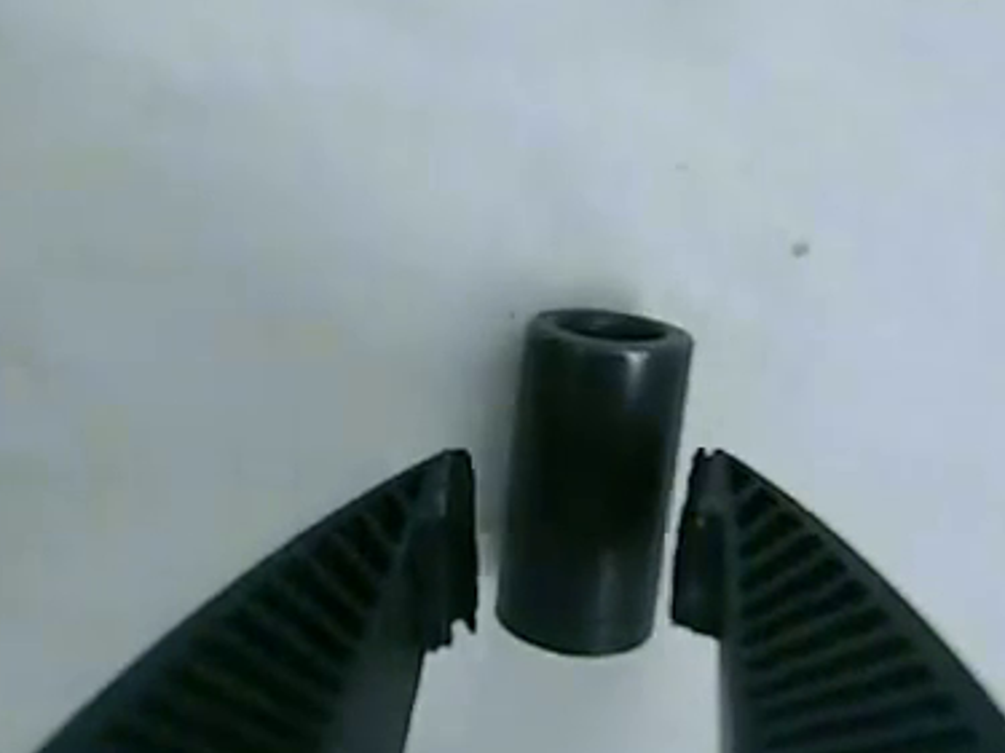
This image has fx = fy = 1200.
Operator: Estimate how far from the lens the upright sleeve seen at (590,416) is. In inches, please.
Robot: Approximately 4.7 inches.
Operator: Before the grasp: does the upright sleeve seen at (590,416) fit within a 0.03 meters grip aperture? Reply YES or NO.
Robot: YES.
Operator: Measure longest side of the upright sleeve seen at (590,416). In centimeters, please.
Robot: 3.6 centimeters.
